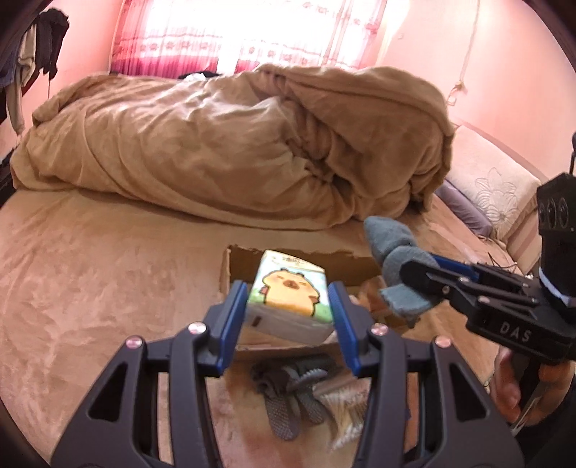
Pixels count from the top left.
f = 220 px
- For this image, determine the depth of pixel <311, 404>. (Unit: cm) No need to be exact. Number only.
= 18
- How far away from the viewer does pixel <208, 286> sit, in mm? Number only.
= 282
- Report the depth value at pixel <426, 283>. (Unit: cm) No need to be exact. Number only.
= 13
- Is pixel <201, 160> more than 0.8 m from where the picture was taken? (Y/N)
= N.
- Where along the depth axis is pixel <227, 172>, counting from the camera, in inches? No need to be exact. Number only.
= 14
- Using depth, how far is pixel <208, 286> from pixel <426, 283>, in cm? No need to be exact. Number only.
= 26
